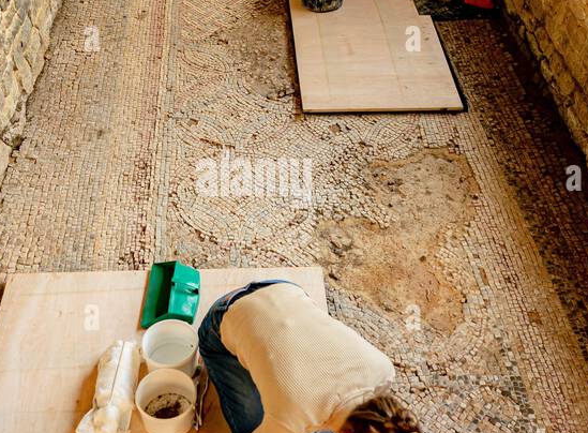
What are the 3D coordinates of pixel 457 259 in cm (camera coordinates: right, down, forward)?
(75, 20, 328)

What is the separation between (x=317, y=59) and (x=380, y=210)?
128cm

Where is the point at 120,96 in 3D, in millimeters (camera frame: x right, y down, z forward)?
(-1017, -693, 4035)

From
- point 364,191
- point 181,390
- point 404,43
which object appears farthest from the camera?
point 404,43

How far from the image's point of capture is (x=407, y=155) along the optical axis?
12.5 feet

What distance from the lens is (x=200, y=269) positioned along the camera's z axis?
3125mm

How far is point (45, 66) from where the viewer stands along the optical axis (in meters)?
4.24

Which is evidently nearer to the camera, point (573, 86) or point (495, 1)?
point (573, 86)

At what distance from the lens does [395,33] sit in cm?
457

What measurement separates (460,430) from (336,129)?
6.05ft

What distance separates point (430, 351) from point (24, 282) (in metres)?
1.77

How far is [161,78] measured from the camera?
13.7 ft

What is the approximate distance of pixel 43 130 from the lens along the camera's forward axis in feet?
12.5

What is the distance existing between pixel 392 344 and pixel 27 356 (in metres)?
1.49

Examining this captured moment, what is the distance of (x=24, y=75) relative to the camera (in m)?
3.90

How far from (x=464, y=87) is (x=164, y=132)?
1.81 metres

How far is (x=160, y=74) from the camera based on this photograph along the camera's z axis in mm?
4195

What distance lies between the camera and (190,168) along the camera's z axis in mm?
3629

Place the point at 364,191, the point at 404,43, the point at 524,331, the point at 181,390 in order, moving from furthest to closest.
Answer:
the point at 404,43, the point at 364,191, the point at 524,331, the point at 181,390

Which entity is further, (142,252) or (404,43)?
(404,43)

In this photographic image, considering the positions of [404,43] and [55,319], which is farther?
[404,43]

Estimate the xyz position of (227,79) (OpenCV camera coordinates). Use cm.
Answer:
(-41, -81, 419)

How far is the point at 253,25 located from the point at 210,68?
1.80ft
